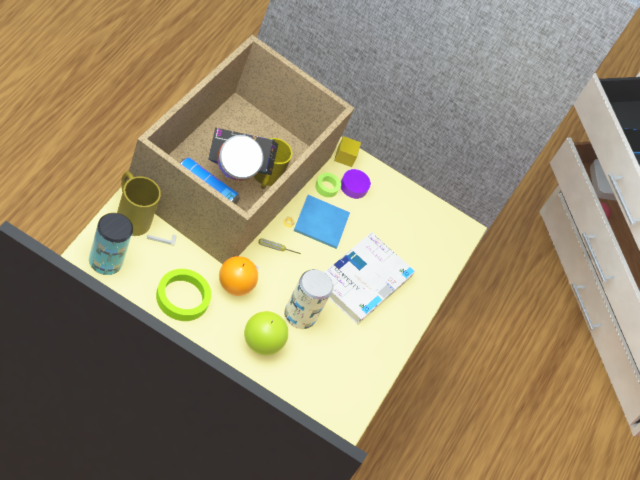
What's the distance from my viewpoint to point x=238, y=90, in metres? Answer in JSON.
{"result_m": 2.93}
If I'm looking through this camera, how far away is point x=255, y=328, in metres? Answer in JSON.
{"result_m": 2.56}
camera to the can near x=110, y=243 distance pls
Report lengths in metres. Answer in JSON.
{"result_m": 2.52}
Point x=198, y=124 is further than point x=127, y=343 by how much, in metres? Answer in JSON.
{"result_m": 0.62}
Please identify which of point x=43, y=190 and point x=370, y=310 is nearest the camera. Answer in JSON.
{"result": "point x=370, y=310"}
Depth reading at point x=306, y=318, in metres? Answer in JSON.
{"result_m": 2.63}
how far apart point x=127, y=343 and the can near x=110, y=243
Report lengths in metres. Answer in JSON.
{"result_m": 0.34}
